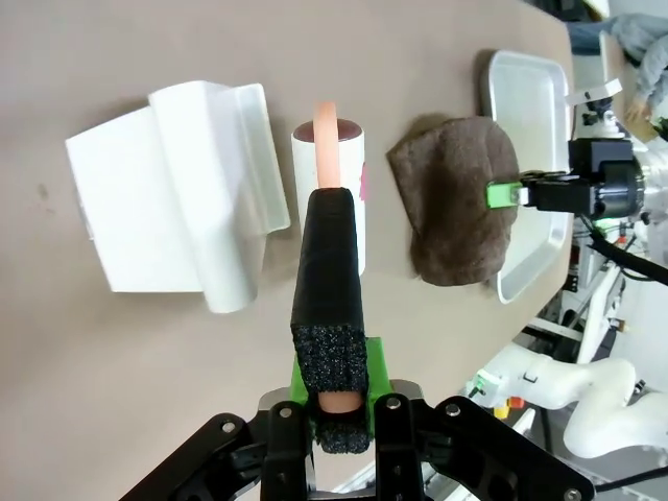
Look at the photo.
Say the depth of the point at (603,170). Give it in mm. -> approx. 304 mm
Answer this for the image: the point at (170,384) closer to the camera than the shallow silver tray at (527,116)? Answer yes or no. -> yes
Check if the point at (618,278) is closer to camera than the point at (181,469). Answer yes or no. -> no
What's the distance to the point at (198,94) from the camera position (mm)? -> approx. 139 mm
